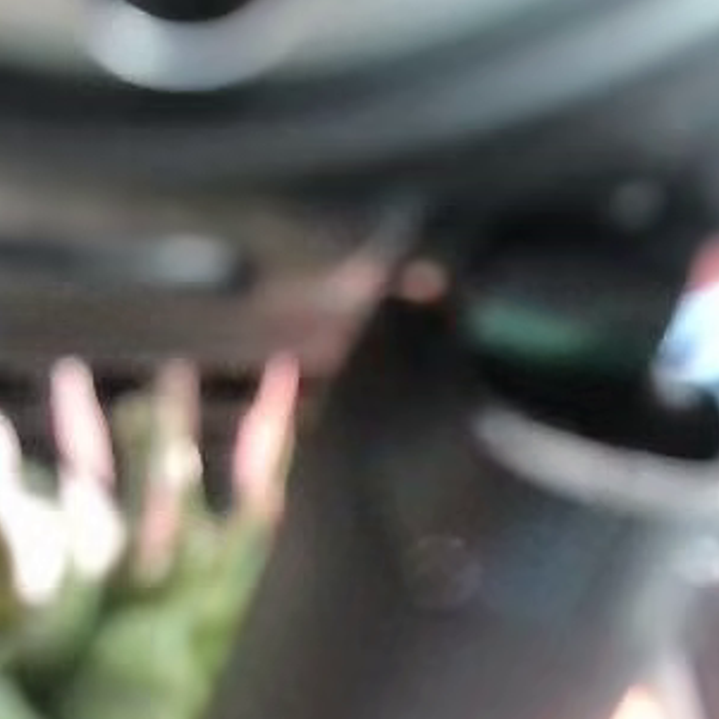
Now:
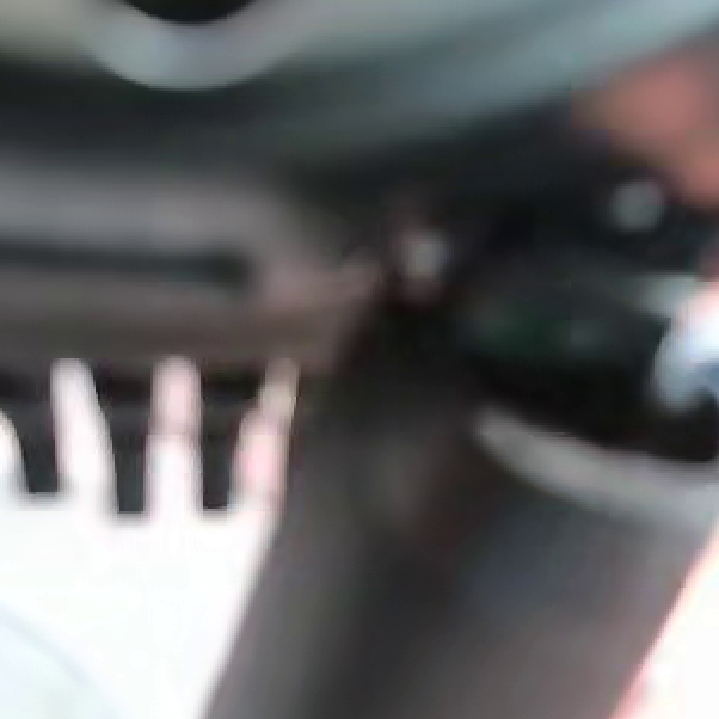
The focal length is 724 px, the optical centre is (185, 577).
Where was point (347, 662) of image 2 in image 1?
on the gripper
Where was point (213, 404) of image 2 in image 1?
on the gripper
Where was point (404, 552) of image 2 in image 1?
on the gripper
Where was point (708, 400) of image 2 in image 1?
on the gripper
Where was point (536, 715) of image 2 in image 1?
on the gripper
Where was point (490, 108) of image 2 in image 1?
on the gripper
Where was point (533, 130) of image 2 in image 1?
on the gripper
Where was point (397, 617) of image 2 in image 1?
on the gripper
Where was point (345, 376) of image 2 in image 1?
on the gripper
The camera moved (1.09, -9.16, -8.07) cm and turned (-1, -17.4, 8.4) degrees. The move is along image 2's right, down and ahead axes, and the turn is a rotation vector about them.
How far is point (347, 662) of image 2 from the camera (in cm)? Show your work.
Same point in image 1: it moves with the camera, so can't triangulate
Depth ≈ 7.1 cm
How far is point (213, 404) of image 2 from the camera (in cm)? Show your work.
Same point in image 1: it moves with the camera, so can't triangulate
Depth ≈ 10.0 cm
